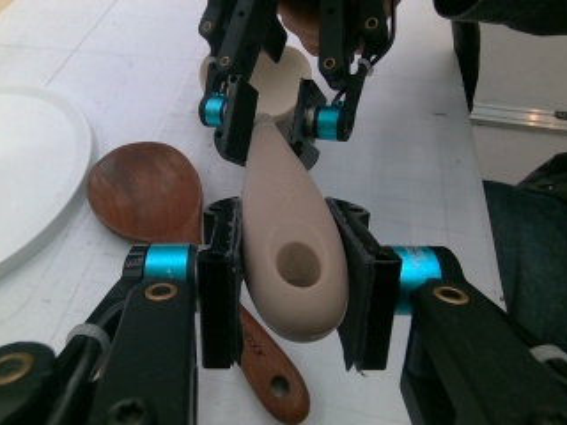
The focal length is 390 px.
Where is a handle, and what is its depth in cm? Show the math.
Location: (295, 261)
Endpoints: (243, 231), (334, 224)
Span in the image = √((334 − 243)² + (231 − 224)²) = 91 px
Actual span ≈ 2.1 cm
Depth = focal length × actual span / span in the image = 390 × 2.1 / 91 = 9.0 cm
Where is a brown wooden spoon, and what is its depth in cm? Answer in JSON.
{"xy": [144, 181], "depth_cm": 27.2}
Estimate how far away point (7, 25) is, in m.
0.427
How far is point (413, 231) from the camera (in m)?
0.249
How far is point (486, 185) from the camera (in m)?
0.361
